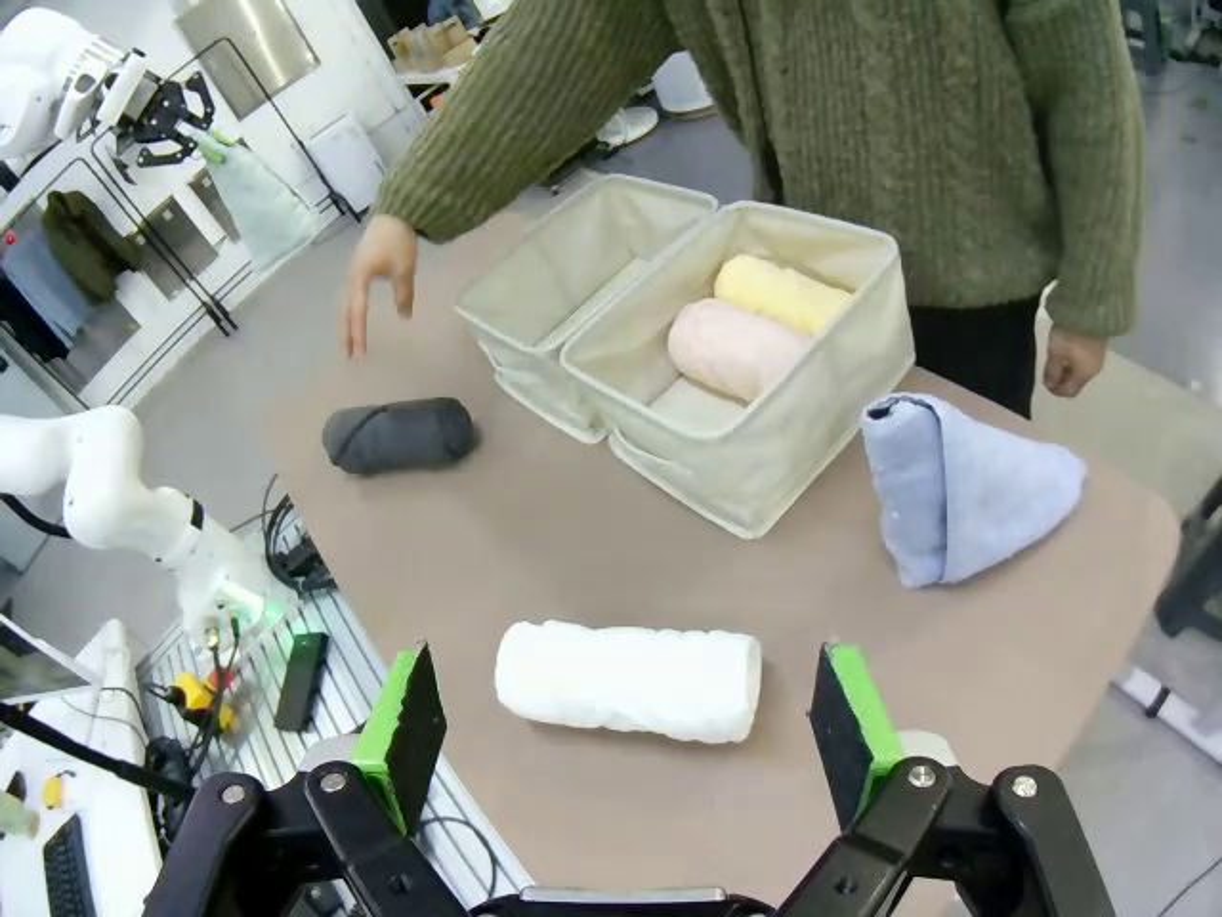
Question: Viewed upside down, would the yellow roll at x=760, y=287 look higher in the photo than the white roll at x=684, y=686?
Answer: no

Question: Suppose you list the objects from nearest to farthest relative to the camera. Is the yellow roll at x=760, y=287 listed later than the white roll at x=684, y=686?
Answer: yes

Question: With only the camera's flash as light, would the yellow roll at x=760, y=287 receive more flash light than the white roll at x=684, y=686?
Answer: no

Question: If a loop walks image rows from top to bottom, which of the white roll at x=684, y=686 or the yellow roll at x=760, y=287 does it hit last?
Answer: the white roll

